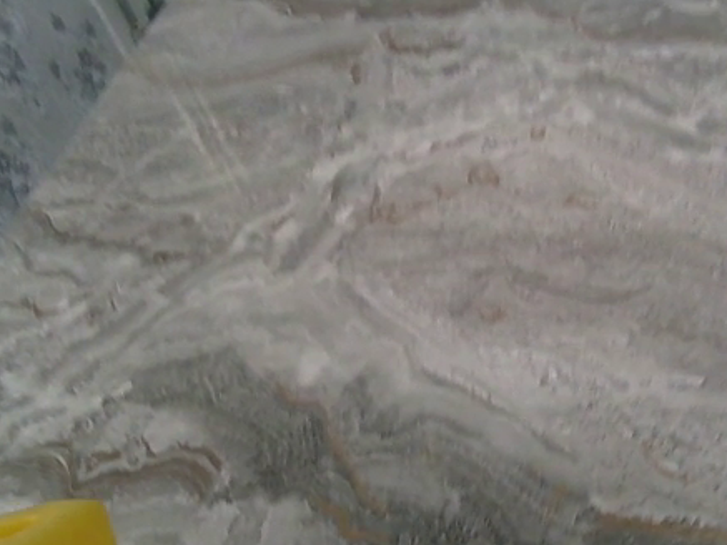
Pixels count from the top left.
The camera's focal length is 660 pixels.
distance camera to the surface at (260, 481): 21cm.
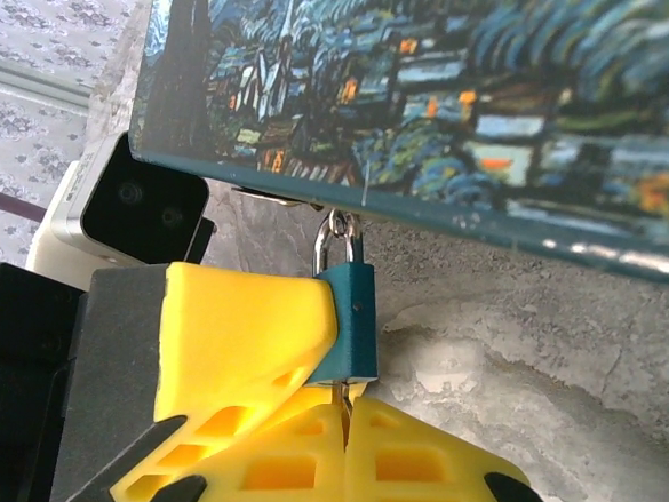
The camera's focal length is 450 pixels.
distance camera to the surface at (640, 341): 9cm.
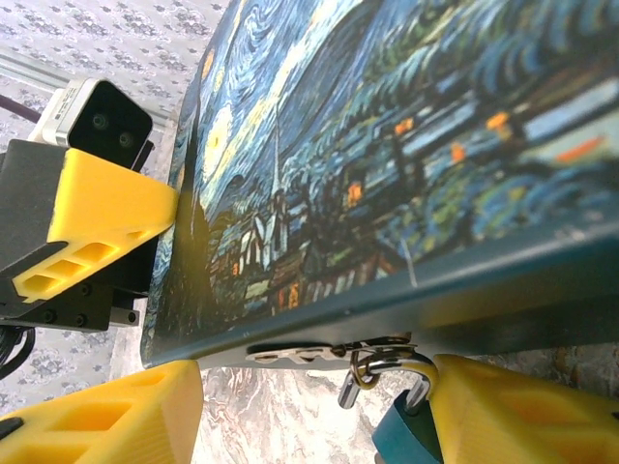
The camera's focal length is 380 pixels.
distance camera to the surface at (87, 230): 12cm.
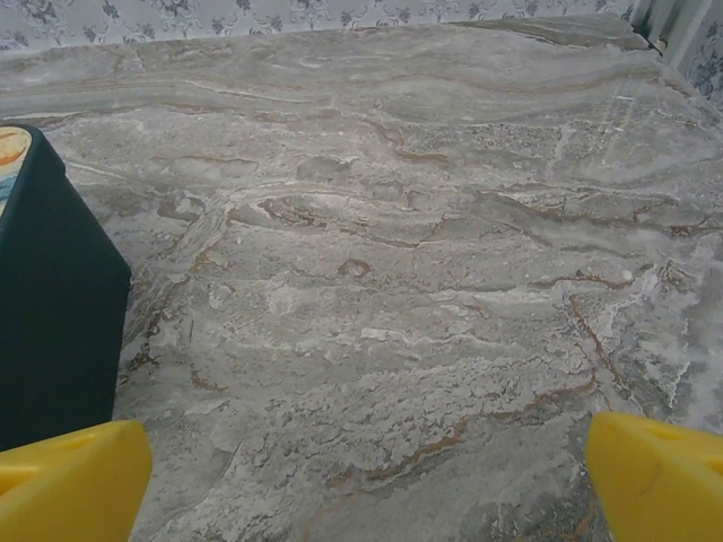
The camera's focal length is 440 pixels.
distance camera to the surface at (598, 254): 21cm.
